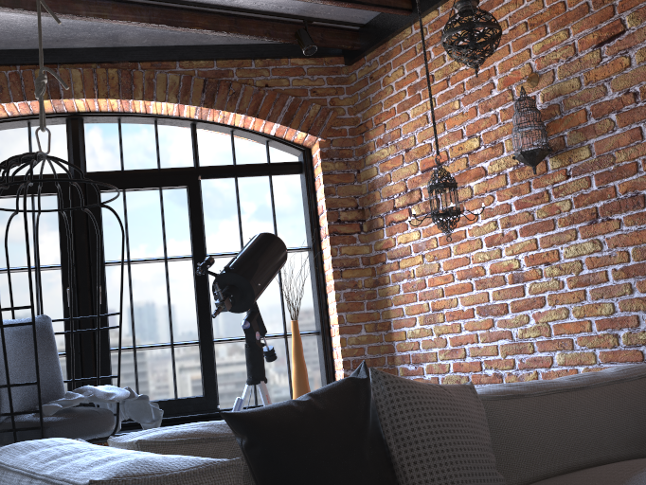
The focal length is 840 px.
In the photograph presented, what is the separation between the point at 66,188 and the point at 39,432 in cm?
231

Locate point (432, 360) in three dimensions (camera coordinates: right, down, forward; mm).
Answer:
(584, 631, 4548)

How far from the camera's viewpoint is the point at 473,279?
14.0 ft

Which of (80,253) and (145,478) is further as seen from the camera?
(80,253)

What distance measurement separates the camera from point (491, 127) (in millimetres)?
4132

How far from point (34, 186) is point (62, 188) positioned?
16 cm

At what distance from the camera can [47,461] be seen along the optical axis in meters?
1.72

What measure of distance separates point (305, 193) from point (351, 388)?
3142 millimetres

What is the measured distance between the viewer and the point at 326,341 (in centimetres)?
511

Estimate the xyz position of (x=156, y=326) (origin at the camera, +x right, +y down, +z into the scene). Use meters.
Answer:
(-8.31, 4.19, 41.72)

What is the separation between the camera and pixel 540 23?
3.84 meters

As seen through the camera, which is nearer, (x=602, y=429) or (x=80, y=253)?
(x=602, y=429)

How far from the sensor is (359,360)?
16.1 ft

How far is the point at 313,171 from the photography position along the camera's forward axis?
17.3 ft

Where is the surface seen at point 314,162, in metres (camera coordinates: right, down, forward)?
(-0.05, -0.50, 5.21)

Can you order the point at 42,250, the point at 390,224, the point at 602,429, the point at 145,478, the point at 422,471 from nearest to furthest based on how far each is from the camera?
the point at 145,478 < the point at 422,471 < the point at 602,429 < the point at 390,224 < the point at 42,250

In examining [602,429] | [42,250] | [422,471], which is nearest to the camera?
[422,471]

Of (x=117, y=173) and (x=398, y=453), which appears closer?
(x=398, y=453)

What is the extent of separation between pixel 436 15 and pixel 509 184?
3.48ft

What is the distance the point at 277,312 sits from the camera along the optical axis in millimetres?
42541

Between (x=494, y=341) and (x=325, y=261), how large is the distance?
1348 millimetres

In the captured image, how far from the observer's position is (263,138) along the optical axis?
17.3 feet

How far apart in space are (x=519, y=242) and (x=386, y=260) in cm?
107
